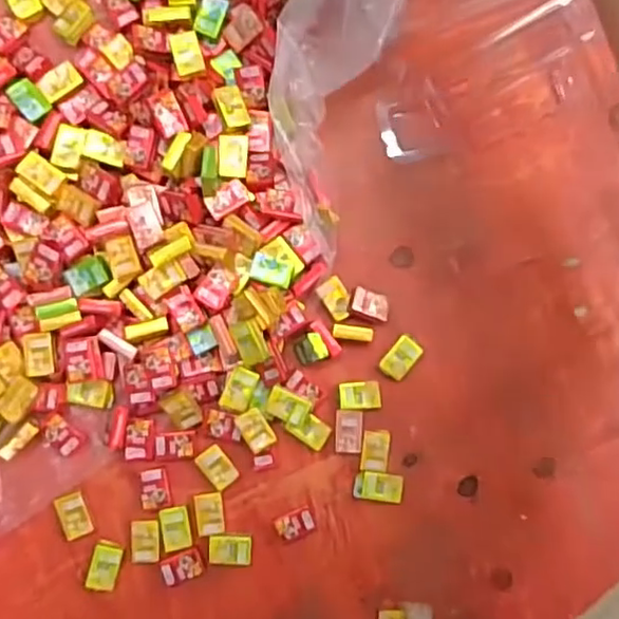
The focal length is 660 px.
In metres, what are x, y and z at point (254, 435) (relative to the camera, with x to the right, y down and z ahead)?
(-0.034, 0.077, 0.399)

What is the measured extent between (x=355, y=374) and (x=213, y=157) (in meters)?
0.159

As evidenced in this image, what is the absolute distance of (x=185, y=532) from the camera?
399 mm

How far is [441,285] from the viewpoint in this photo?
1.403 feet

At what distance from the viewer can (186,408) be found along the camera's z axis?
0.401 m

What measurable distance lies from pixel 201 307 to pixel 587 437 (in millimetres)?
264

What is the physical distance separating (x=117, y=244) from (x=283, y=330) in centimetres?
11.2

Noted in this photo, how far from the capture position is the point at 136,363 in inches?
15.67

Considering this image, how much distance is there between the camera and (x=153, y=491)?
1.310 ft

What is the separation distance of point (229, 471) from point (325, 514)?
0.220 feet

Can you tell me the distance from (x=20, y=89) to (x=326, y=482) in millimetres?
309

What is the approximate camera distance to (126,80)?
0.409 metres

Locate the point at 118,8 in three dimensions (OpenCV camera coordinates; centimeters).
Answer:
(-12.1, -19.1, 43.3)

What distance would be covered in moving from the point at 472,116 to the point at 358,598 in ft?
1.060

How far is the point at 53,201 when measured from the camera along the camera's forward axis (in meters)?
0.404

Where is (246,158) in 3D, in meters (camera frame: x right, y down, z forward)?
(-0.038, -0.092, 0.409)

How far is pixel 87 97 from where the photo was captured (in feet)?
1.386

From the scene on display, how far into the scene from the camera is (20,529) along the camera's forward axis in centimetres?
40.7
